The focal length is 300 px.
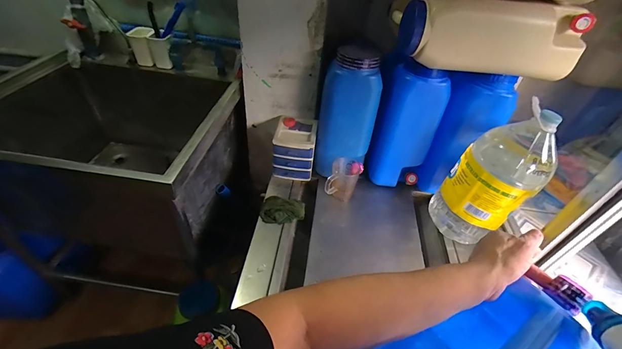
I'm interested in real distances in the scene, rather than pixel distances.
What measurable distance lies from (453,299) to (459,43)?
0.602m

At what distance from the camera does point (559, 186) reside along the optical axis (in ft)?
3.380

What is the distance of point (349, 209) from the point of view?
3.160ft

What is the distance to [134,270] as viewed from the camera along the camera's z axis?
1.347 meters

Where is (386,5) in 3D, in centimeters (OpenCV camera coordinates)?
(23.1, -52.0, 90.7)

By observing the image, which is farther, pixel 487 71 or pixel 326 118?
pixel 326 118

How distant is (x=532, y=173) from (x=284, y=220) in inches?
25.60

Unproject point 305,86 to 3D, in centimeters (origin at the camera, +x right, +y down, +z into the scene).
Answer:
(-1.7, -28.8, 96.6)

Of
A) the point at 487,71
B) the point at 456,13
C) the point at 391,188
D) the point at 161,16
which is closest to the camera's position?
the point at 456,13

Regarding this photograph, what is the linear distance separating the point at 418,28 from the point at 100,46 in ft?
3.672

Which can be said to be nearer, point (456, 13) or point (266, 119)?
point (456, 13)

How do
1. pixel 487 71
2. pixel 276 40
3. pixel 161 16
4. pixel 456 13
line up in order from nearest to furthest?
pixel 456 13 → pixel 487 71 → pixel 276 40 → pixel 161 16

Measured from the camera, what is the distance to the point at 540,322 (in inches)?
12.19

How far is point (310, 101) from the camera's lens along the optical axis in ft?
3.275

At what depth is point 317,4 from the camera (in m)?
0.804

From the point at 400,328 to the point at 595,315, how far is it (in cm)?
20.6

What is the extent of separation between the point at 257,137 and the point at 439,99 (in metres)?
0.633

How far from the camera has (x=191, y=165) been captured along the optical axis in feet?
2.378

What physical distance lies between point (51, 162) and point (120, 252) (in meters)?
0.648

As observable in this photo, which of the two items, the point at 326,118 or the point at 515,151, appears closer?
the point at 515,151

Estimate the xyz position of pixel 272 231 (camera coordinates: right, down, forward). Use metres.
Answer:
(-0.110, 0.166, 0.850)

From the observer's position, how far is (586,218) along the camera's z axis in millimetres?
620

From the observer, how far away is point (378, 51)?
1.049m
